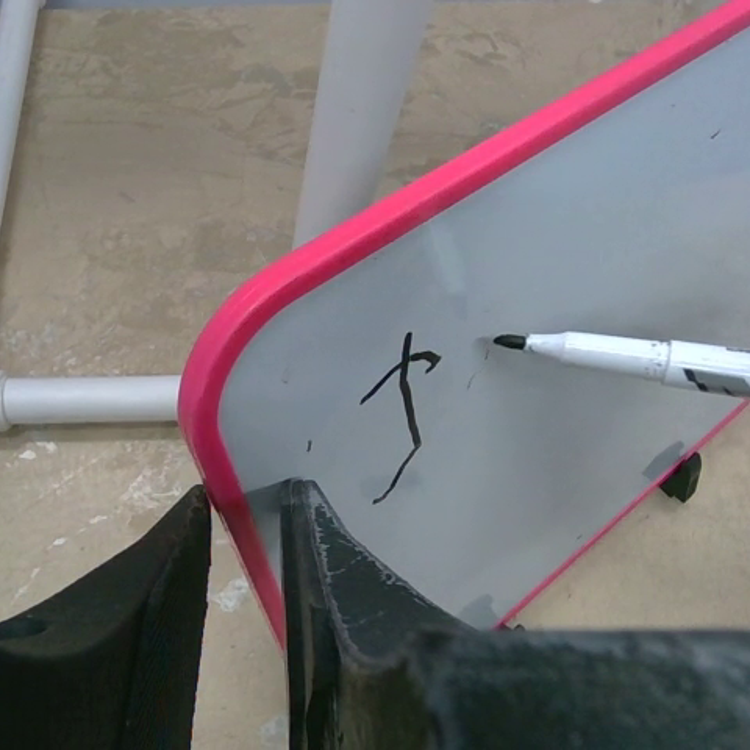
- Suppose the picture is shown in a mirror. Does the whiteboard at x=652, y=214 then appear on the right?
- no
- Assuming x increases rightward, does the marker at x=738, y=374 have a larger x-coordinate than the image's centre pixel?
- yes
